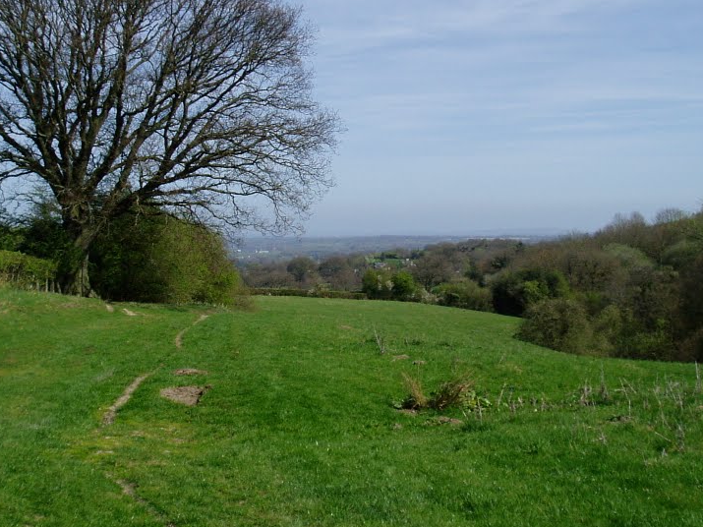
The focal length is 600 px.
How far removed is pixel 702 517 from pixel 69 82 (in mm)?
28607

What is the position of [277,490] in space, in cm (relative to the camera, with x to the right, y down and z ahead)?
(-99, 303, 832)

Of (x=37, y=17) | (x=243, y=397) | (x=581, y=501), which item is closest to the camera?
(x=581, y=501)

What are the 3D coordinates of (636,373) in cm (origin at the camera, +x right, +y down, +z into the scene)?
(710, 271, 1522)

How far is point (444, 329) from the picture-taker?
3851 cm

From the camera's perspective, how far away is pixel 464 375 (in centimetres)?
1339

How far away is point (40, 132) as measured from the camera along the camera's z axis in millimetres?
27358

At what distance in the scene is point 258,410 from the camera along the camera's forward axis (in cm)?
1250

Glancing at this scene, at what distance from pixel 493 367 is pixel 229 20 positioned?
71.8 feet

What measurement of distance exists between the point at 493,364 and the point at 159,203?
19706 millimetres

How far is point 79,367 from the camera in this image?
16014 millimetres

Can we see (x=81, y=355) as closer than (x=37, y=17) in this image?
Yes

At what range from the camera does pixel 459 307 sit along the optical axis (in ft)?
234

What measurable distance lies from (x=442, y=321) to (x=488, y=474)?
138ft

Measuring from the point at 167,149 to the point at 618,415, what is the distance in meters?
24.4

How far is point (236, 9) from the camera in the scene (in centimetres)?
2855

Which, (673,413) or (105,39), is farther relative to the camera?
(105,39)

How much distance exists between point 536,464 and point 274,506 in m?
3.66

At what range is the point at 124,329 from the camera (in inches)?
849

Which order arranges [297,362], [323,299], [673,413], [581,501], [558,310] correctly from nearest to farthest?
[581,501] < [673,413] < [297,362] < [558,310] < [323,299]

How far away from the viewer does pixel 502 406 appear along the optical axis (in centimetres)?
1219

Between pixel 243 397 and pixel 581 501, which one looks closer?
pixel 581 501

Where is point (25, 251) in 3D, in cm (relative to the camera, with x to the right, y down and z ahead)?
(-1632, -64, 2995)
